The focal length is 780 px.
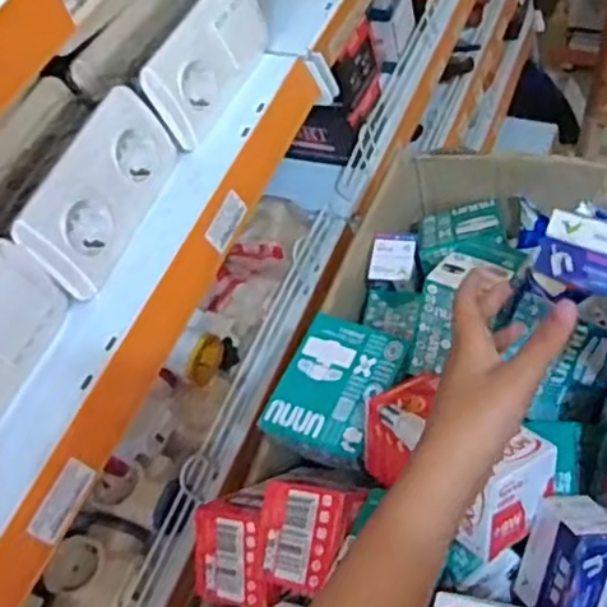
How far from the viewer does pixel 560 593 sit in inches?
18.39

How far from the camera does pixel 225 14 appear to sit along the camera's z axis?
26.24 inches

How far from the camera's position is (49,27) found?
0.437 m

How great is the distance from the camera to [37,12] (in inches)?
16.94

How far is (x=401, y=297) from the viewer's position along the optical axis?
740mm

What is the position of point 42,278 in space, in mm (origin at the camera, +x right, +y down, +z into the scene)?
(-169, -18, 561)

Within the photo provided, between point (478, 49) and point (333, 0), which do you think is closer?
point (333, 0)

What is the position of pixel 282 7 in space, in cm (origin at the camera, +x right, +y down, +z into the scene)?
(-1.8, -29.3, 76.9)

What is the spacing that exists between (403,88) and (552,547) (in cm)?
68.1

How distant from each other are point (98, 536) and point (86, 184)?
11.81 inches

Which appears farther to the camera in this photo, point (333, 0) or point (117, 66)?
point (333, 0)

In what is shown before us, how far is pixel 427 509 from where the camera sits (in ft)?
1.243

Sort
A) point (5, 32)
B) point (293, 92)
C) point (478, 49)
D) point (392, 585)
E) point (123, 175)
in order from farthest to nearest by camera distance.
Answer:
point (478, 49) → point (293, 92) → point (123, 175) → point (5, 32) → point (392, 585)

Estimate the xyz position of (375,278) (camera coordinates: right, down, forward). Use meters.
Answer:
(0.071, -0.025, 0.744)

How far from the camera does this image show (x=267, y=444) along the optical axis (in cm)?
63.9

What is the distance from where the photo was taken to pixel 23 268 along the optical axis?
0.549m

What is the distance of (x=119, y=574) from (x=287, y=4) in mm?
538

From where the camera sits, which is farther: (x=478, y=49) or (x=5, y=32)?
(x=478, y=49)

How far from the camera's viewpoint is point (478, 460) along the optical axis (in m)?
0.383

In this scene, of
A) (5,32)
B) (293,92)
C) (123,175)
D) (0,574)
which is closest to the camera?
(5,32)

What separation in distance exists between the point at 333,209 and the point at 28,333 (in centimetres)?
42.5

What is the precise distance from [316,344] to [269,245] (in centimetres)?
20.6

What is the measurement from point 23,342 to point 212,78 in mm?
262
